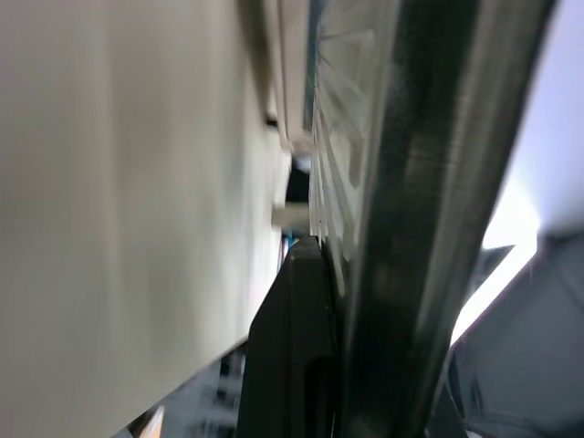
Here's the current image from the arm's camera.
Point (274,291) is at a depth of 0.07 m.
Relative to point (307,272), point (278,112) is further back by 0.24 m.
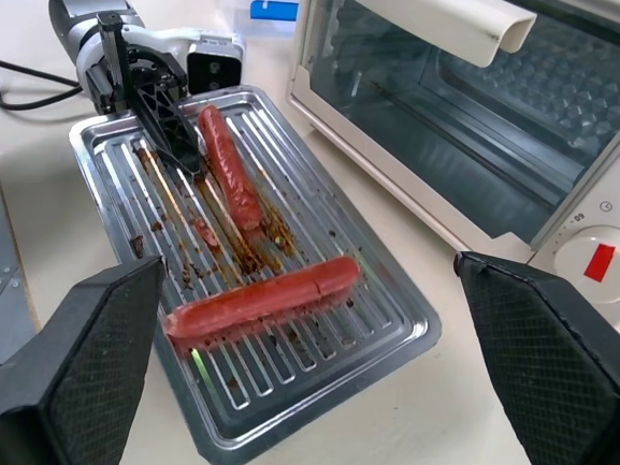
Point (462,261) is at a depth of 0.10 m.
